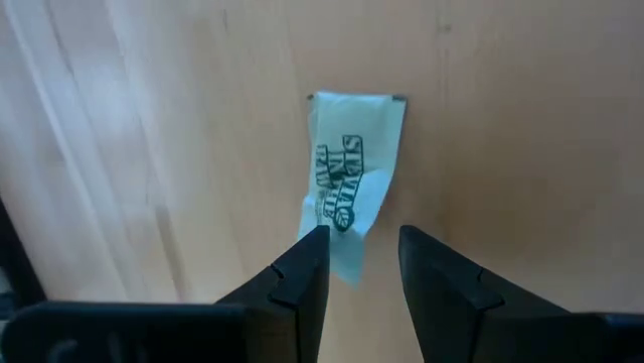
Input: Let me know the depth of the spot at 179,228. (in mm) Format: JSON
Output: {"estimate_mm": 171}
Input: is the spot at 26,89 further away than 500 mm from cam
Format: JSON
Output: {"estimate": false}
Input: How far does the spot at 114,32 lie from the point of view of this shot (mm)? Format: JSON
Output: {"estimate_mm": 148}
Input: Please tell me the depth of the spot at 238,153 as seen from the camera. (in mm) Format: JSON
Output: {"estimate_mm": 136}
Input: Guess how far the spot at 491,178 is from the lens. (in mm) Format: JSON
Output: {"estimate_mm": 93}
